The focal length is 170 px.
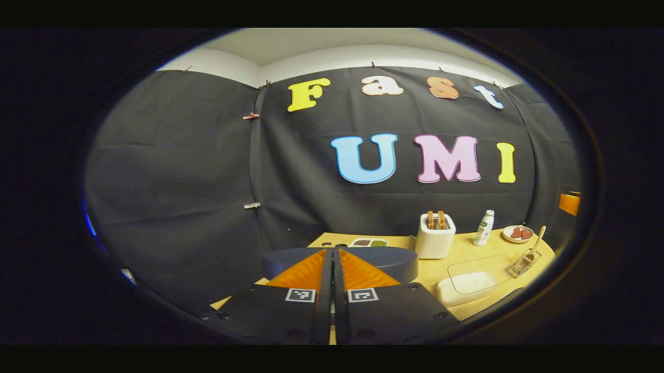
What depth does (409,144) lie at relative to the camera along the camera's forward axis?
73.0 centimetres

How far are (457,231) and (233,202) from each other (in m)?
1.265

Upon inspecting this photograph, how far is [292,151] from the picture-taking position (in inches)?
35.30

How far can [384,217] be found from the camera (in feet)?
2.633

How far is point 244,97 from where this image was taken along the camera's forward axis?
2.799 feet

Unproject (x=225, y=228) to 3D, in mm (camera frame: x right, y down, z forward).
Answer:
(-603, 257, 774)

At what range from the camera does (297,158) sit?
35.15 inches

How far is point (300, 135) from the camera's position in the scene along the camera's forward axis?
2.936 feet

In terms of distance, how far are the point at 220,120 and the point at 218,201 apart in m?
0.532

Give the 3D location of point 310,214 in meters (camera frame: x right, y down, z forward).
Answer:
(-0.123, 0.169, 0.932)

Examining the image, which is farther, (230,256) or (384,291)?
(230,256)

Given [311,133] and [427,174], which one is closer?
[427,174]

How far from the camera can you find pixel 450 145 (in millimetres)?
658

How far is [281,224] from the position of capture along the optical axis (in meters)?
0.983

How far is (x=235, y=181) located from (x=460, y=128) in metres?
1.304

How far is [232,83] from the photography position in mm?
740

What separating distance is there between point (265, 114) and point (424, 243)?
1.186m

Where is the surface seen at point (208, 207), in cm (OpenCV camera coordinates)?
(-65.2, 11.8, 68.8)

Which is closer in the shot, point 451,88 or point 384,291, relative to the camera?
point 384,291

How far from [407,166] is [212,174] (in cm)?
101.2

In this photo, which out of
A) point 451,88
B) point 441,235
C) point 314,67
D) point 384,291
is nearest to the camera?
point 384,291

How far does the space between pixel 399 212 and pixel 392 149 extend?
0.354m

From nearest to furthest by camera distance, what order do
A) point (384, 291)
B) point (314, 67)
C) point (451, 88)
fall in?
1. point (384, 291)
2. point (451, 88)
3. point (314, 67)
